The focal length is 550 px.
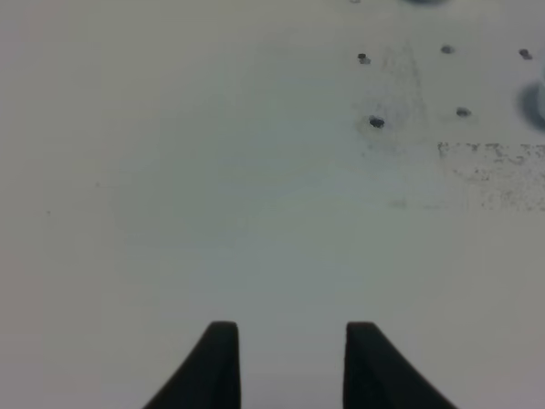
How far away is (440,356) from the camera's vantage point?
331 mm

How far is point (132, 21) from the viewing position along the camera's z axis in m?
0.481

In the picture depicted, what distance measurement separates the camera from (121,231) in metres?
0.371

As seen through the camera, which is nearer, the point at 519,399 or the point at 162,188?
the point at 519,399

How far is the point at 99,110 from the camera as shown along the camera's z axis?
1.403 ft

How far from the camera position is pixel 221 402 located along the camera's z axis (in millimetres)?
93

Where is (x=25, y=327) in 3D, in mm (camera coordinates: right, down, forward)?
(-147, 73, 335)

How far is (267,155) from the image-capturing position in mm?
408

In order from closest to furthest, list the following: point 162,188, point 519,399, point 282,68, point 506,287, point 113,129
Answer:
point 519,399 < point 506,287 < point 162,188 < point 113,129 < point 282,68

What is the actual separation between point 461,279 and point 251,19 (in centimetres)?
28.2

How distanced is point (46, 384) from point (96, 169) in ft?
0.492

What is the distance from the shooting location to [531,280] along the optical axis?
35.8 cm

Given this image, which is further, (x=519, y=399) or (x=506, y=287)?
(x=506, y=287)

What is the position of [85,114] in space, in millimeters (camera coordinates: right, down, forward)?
(-142, -68, 425)

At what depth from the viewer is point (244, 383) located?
1.050 feet

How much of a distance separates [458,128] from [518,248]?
105 millimetres

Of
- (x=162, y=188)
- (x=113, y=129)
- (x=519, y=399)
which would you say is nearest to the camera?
(x=519, y=399)

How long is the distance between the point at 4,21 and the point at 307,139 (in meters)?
0.282

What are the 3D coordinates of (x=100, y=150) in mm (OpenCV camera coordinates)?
(-125, -40, 407)

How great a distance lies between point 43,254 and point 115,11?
0.236m

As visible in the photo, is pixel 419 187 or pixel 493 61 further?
pixel 493 61

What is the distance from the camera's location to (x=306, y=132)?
0.419m

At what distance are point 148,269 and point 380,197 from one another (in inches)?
6.53
